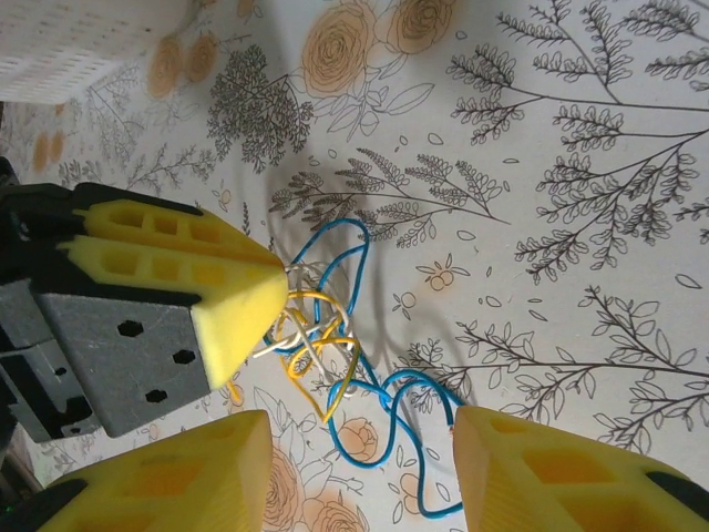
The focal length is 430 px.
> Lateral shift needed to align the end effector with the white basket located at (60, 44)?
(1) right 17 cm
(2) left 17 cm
2
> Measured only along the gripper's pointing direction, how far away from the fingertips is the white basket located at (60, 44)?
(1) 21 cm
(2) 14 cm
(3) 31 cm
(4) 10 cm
1
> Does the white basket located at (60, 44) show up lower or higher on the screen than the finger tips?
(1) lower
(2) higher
2
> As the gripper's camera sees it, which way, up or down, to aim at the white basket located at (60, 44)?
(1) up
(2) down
1
